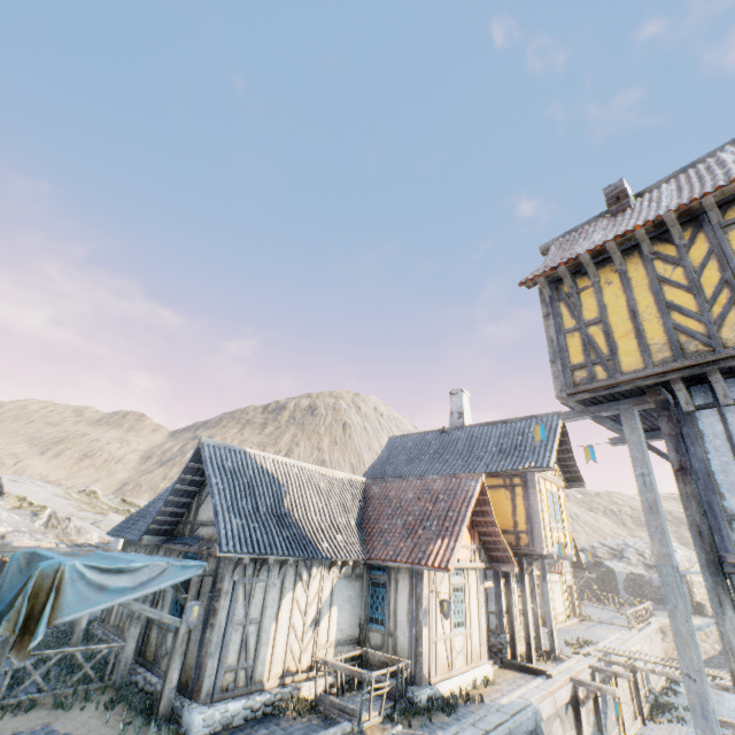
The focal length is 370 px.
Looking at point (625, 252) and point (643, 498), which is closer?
point (643, 498)

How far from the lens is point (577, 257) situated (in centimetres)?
819

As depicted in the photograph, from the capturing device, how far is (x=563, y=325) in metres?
8.36

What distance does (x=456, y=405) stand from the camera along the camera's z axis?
21.3 meters

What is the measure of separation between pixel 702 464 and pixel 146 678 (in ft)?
43.4

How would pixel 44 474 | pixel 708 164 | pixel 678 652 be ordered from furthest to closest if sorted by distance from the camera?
pixel 44 474, pixel 708 164, pixel 678 652

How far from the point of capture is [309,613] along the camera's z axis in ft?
34.8

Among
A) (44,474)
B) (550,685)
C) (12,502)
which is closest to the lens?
(550,685)

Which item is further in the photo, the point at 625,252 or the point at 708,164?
the point at 708,164

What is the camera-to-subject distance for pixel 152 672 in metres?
9.56

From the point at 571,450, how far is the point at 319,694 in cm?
1433

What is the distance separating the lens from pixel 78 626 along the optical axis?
39.8ft

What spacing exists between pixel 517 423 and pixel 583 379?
1136 centimetres

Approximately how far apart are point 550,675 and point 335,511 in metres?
9.17

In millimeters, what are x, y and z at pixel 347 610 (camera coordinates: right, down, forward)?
(-637, 7694, 11641)

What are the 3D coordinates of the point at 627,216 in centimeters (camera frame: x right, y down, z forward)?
(631, -366, 891)

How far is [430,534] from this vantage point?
11.8 m

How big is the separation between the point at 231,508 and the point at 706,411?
10751 millimetres

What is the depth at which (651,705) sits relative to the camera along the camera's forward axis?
19953 millimetres

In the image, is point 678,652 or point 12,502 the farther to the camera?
point 12,502

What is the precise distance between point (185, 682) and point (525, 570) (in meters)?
12.2

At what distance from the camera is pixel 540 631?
627 inches

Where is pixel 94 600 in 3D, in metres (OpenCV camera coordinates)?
(-5.54, 4.72, 7.46)
